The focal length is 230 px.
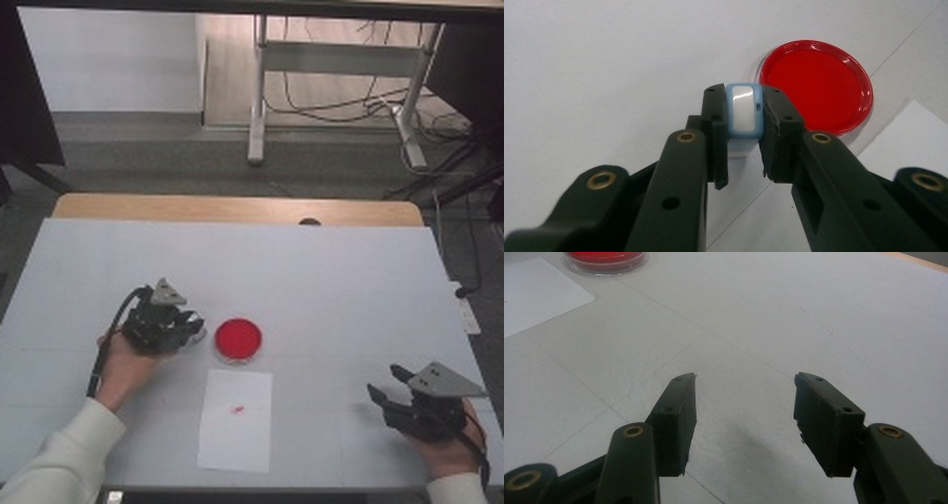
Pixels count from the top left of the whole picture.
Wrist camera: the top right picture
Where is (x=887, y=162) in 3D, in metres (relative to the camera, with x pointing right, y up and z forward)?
(0.104, -0.023, 0.145)

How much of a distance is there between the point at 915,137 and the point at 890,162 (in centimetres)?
2.8

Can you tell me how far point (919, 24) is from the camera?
7.83 inches

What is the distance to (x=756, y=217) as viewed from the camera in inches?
5.07

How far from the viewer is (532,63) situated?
0.167 metres

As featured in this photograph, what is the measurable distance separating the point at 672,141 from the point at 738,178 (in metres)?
0.071

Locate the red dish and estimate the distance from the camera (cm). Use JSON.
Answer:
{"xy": [819, 86], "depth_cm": 15.2}

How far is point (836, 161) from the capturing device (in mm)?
67

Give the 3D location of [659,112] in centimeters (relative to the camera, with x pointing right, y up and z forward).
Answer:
(-4.5, 1.0, 15.4)

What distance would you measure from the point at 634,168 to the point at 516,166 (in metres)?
0.071

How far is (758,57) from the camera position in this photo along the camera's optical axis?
0.177 metres

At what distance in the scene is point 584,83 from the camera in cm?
16.1

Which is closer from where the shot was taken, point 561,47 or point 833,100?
point 833,100

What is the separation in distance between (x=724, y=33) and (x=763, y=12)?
0.043 meters

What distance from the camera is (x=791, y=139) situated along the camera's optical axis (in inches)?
3.35

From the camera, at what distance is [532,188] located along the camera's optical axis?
13.1 centimetres

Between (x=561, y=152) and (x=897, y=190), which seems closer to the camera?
(x=897, y=190)

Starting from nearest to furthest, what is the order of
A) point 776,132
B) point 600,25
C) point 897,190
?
point 897,190 → point 776,132 → point 600,25
